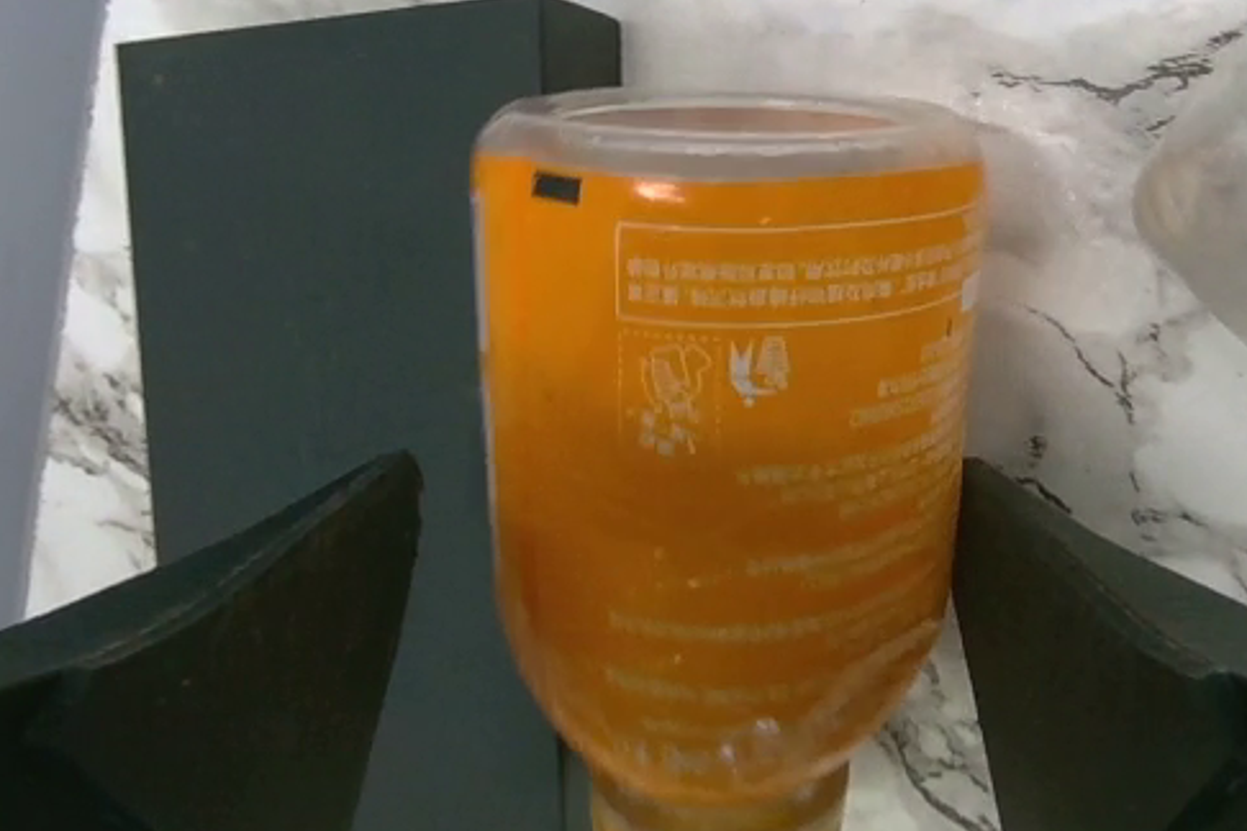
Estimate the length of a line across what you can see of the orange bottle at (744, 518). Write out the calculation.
Actual size ≈ 5.6 cm
Opposite edges: (492, 510), (954, 526)
Apparent size = √((954 - 492)² + (526 - 510)²) = 462 px
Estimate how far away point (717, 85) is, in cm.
16.9
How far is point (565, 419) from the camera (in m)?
0.106
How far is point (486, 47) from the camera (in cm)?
15.8
